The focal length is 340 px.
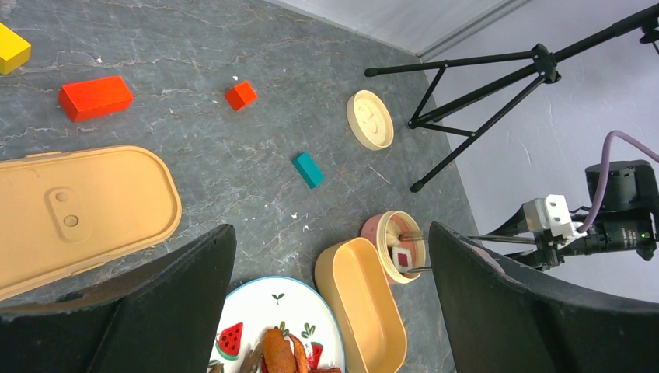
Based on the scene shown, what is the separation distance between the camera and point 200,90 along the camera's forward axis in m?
0.409

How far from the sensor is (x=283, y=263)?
0.426m

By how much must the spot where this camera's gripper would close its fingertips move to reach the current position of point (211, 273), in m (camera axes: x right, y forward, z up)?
(-0.041, -0.031, -0.012)

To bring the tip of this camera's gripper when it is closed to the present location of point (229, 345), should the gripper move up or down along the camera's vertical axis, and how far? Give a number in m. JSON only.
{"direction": "down", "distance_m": 0.143}

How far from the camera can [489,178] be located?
88.9 centimetres

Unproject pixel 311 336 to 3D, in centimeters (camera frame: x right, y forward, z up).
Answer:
(-2.9, 41.5, -18.5)

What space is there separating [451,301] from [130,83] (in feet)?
1.244

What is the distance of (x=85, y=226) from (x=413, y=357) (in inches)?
19.89

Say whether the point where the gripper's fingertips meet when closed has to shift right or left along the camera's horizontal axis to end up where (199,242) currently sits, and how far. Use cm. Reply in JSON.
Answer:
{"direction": "left", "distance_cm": 4.4}

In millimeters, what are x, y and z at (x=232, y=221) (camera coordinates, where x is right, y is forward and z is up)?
(-119, 393, -40)

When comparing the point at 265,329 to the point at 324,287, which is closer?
the point at 265,329

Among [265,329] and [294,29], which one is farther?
[294,29]

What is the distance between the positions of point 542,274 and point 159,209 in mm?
334

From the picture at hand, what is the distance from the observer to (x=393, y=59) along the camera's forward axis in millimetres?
814

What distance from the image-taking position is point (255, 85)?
47.5cm

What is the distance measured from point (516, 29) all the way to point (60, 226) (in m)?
0.968

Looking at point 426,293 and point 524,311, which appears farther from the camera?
point 426,293

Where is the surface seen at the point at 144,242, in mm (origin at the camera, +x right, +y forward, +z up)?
(-176, 309, -51)

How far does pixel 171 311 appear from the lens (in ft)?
0.293

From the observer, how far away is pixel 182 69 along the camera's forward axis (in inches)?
15.74

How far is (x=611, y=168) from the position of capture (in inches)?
17.25

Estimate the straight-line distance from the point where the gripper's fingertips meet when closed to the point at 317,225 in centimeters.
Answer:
33.9

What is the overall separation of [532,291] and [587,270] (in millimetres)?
912

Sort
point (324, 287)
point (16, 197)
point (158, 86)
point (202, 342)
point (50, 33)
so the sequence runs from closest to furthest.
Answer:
point (202, 342) < point (16, 197) < point (50, 33) < point (158, 86) < point (324, 287)

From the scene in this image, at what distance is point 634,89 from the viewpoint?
694 millimetres

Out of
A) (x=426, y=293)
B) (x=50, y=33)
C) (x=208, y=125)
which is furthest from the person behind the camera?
(x=426, y=293)

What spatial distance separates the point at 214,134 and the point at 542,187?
0.777 metres
